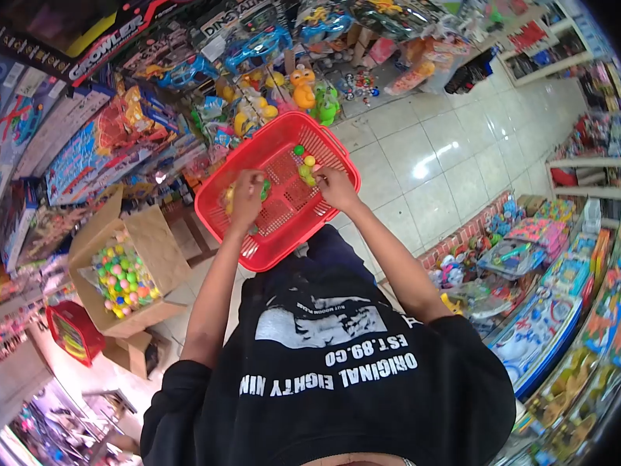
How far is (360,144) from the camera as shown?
145.8 centimetres

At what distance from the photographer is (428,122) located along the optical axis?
4.867ft

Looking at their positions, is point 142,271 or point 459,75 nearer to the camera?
point 142,271

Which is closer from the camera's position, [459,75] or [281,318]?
[281,318]

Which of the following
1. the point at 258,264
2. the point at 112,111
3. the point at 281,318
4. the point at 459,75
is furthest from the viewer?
the point at 459,75

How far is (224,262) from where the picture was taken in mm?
476

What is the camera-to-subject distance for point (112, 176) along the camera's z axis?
0.507m

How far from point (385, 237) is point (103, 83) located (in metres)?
0.715

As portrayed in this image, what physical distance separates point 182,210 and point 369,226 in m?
1.121

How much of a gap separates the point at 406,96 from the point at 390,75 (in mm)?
189

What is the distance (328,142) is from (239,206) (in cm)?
28.0

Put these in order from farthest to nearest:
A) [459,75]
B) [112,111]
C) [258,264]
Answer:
[459,75], [258,264], [112,111]

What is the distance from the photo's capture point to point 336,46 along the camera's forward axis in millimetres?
1078

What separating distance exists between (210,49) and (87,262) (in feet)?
3.210

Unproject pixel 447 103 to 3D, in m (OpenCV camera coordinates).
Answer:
(1.101, -1.010, 1.455)

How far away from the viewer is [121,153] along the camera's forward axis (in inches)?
16.98

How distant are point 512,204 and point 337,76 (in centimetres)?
173.0

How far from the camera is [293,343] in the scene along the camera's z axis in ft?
0.945

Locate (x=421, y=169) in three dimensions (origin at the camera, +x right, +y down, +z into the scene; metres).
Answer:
(0.788, -0.440, 1.513)

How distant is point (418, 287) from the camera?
418mm

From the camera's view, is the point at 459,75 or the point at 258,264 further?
the point at 459,75

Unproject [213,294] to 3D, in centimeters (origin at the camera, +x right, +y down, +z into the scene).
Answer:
(-19.1, 12.2, 43.7)

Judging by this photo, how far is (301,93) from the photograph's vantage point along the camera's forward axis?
783 millimetres
